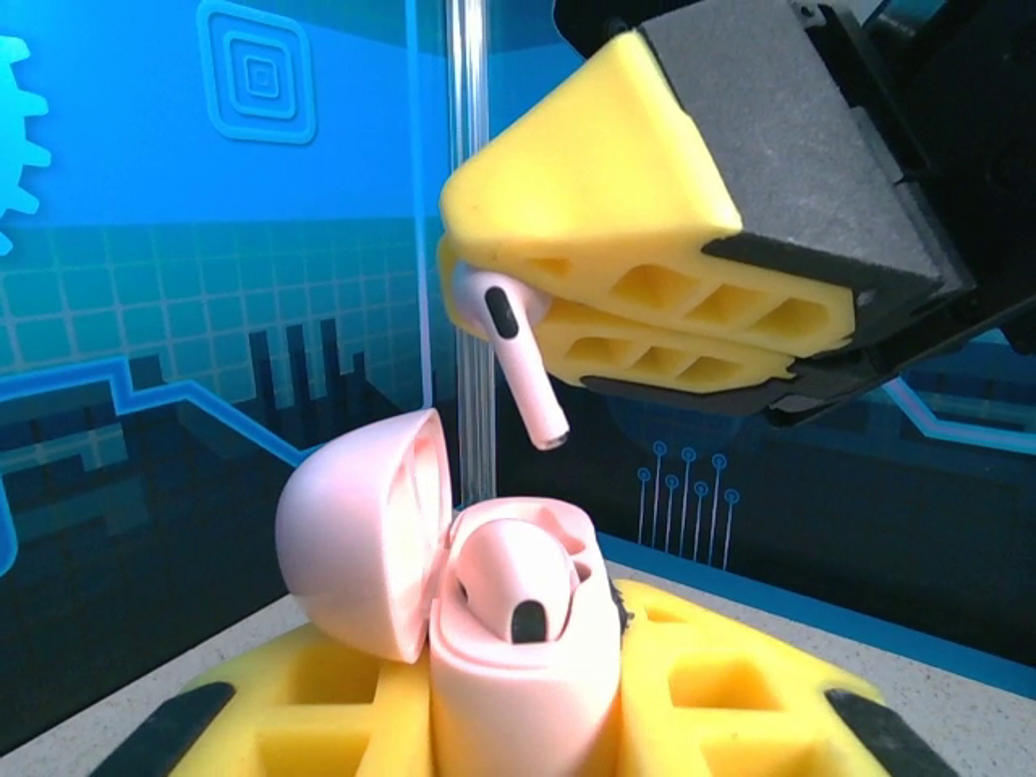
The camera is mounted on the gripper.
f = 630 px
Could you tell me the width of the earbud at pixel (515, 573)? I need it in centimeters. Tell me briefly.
Measured across, the earbud at pixel (515, 573) comes to 1.3 centimeters.

